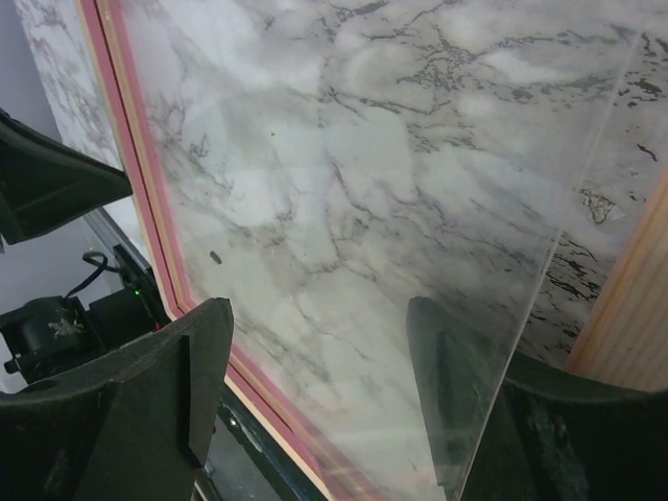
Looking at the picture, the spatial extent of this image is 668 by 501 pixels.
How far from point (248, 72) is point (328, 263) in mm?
91

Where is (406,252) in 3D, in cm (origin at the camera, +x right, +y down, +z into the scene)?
(2.5, 0.0, 15.0)

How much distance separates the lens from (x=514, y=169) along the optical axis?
0.108 m

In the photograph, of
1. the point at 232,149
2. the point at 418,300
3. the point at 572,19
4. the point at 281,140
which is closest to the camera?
the point at 572,19

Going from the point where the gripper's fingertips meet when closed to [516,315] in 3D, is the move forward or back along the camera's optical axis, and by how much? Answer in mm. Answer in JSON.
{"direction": "back", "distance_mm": 24}

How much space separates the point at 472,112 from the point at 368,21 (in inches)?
1.73

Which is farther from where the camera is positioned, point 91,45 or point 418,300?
point 91,45

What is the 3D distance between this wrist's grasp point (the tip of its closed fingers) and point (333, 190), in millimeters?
49

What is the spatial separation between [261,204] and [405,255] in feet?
0.311

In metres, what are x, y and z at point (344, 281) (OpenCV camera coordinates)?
(0.004, 0.013, 0.187)

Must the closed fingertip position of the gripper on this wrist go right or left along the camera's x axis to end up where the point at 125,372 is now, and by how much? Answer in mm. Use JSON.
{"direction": "left", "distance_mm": 36}

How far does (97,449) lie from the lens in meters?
0.064

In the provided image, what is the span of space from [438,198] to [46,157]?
257 mm

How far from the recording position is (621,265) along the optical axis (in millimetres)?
96

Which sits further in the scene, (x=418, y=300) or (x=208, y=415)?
(x=418, y=300)

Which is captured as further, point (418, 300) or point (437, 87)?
point (418, 300)

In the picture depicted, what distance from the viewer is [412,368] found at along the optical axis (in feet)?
0.573

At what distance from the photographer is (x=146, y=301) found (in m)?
0.485

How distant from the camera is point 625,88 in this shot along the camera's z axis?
0.084 m

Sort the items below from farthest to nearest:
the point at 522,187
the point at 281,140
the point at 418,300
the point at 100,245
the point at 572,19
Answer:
1. the point at 100,245
2. the point at 281,140
3. the point at 418,300
4. the point at 522,187
5. the point at 572,19

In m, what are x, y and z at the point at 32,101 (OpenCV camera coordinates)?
(-0.416, -0.206, 0.553)

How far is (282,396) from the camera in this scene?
305mm

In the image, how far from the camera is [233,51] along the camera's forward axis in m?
0.181

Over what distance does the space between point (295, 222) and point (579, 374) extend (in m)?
0.131

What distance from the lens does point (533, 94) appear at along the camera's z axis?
0.097m

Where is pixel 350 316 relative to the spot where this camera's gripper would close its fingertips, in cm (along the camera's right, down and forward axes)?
(1.2, 1.1, 4.6)

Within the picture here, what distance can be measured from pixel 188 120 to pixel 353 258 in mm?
141
